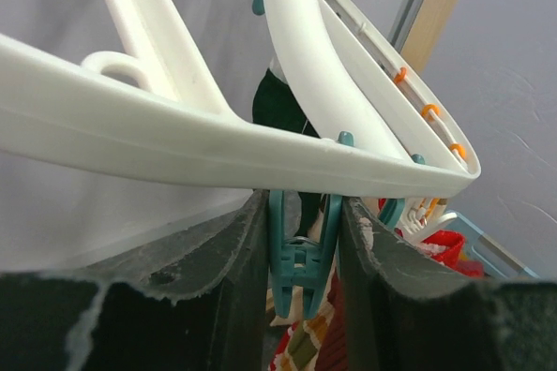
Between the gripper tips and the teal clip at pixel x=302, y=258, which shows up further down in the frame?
the teal clip at pixel x=302, y=258
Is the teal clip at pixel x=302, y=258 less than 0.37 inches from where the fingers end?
no
